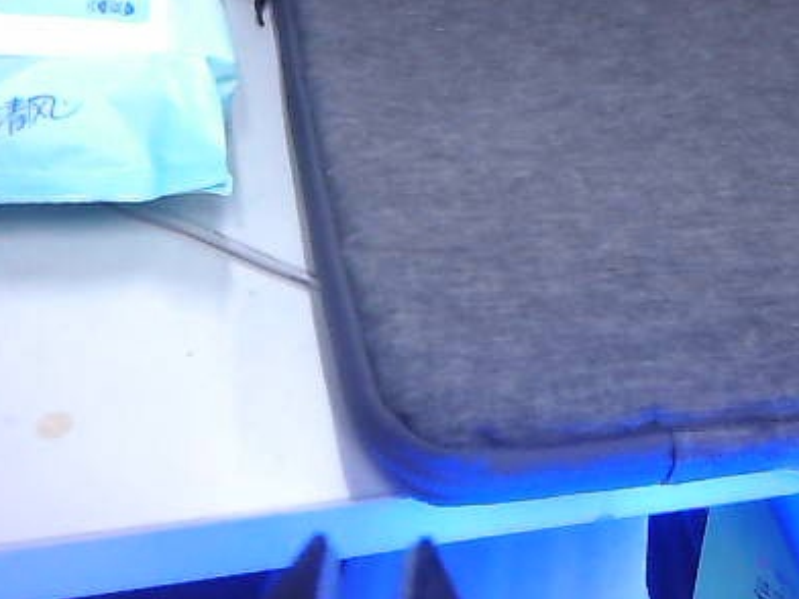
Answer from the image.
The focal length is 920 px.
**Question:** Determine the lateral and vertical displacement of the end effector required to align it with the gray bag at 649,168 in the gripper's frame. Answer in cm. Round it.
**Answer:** You'd move 7 centimeters to the right and 8 centimeters down.

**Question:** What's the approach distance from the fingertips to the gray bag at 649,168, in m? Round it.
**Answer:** Something like 0.23 meters.

